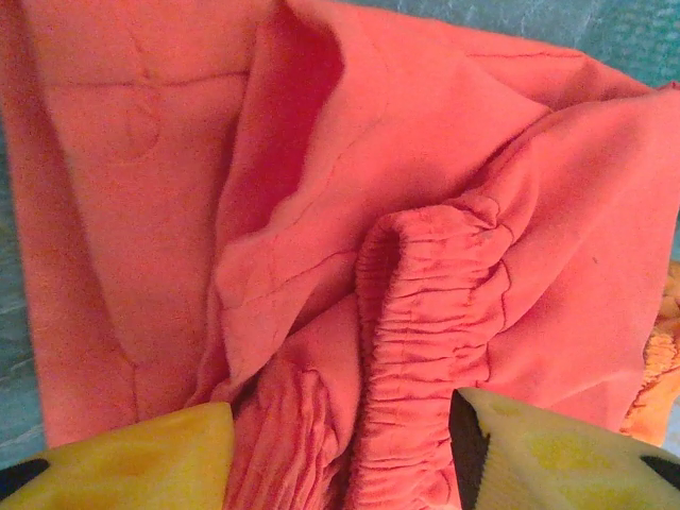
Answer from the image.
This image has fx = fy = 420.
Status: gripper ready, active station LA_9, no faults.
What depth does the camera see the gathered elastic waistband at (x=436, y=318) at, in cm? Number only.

12.3

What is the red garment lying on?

A greenish-grey surface

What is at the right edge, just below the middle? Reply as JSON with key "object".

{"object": "orange-yellow fabric"}

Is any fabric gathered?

Yes, it is.

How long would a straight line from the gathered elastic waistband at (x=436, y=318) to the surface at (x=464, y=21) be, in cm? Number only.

9.5

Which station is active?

LA_9

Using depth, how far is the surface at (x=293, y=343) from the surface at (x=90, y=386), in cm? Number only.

5.1

